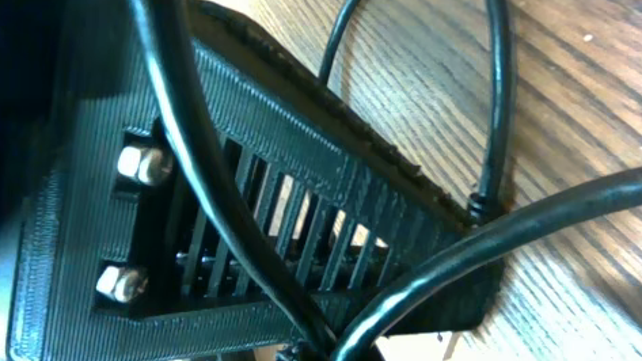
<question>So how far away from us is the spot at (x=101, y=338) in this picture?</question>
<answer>7.4 cm, roughly.</answer>
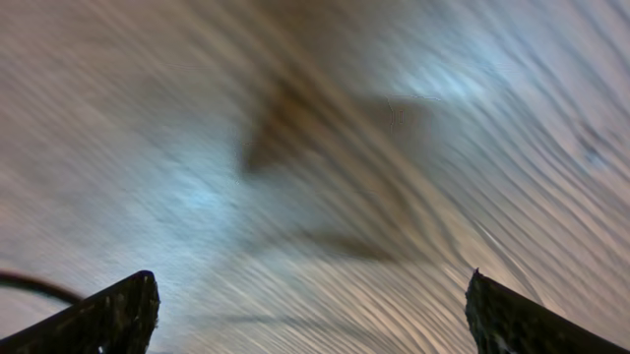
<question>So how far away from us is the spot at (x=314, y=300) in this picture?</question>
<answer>15.0 cm, roughly.</answer>
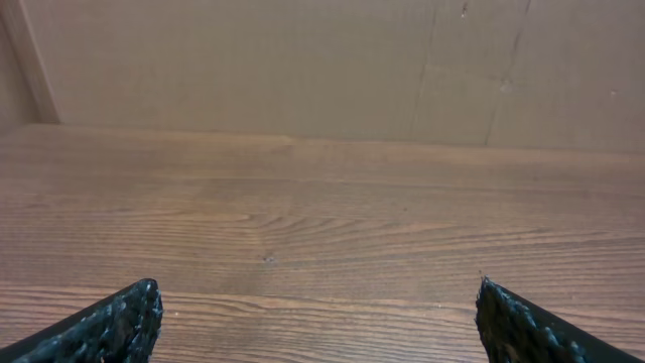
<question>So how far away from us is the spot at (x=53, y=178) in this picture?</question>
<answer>45.3 cm, roughly.</answer>
